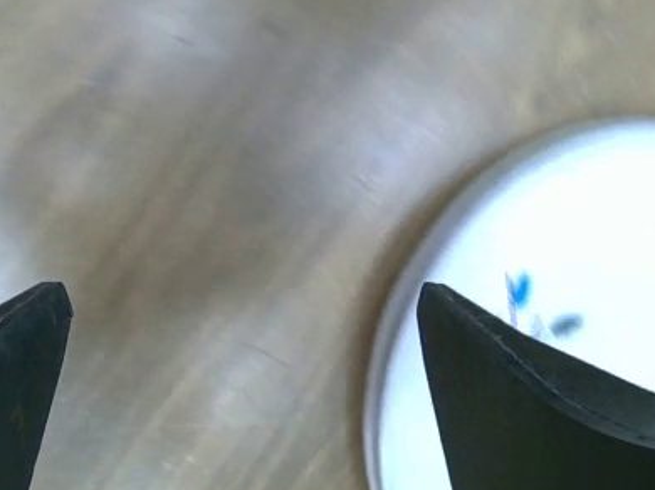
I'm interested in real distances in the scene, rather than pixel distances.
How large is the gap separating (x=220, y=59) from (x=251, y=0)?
0.022 meters

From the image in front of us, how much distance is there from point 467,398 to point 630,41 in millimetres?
201

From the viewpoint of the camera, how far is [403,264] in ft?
0.801

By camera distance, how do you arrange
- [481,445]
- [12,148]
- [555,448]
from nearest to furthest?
[555,448], [481,445], [12,148]

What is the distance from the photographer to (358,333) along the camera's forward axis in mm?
242

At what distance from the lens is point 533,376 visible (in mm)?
94

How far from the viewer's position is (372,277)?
241 millimetres

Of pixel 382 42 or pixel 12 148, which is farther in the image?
pixel 382 42

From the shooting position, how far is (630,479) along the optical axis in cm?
6.7

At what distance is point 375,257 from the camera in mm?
240

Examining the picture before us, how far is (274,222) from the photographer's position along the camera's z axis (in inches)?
8.97

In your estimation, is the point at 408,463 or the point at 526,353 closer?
the point at 526,353

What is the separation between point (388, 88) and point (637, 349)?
0.457 ft

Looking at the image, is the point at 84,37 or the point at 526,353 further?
the point at 84,37

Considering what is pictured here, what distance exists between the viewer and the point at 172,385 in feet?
0.735

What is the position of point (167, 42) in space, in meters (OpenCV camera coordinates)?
(-0.053, -0.067, 0.210)

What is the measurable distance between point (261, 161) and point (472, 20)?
0.308 feet

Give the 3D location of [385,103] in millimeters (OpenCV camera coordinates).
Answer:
(20, -51, 235)

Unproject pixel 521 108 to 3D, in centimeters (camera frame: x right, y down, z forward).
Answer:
(7.2, -5.1, 25.1)

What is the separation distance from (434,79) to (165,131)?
0.322 ft

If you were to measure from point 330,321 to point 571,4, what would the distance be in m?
0.150

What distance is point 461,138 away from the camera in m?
0.245

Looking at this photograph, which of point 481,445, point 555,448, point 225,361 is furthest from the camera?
point 225,361
